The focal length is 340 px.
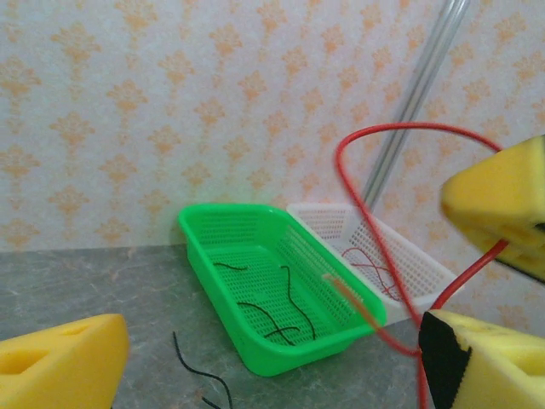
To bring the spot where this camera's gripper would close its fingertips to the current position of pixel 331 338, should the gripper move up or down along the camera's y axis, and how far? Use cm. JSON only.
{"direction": "down", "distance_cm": 14.4}

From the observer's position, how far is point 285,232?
0.745 metres

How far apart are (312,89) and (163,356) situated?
1.811 feet

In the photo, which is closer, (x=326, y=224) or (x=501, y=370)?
(x=501, y=370)

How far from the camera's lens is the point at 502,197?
12.1 centimetres

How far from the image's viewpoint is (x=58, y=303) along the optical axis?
0.489 meters

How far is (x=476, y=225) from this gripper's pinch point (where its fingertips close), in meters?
0.093

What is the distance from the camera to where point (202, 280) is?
0.588 meters

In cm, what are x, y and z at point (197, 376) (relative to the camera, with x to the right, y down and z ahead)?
(-9.5, 23.1, 45.0)

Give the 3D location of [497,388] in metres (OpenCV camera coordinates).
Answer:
(0.043, 0.034, 0.062)

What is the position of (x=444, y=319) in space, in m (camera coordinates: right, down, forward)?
(0.043, 0.028, 0.082)

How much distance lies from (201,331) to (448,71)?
751 mm

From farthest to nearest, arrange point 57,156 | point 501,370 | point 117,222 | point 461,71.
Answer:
point 461,71, point 117,222, point 57,156, point 501,370

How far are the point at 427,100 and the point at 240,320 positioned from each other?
0.680 metres

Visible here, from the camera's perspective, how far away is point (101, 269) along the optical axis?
0.576 m

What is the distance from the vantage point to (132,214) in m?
0.629

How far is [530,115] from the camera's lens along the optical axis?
625 mm

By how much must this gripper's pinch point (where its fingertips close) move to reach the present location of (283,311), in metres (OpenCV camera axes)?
(0.025, 0.157, 0.510)

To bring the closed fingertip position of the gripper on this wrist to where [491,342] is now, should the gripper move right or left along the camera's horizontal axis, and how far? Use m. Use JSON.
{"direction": "right", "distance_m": 0.046}

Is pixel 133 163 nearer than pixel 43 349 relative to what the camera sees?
No

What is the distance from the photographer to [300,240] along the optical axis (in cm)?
70.9

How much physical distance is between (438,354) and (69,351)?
8.7cm

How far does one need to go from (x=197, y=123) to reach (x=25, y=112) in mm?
254

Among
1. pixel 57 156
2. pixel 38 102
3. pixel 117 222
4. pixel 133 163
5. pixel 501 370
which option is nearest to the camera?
pixel 501 370

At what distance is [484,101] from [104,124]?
735 millimetres

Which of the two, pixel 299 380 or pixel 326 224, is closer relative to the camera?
pixel 299 380

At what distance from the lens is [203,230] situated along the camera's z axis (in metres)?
0.689
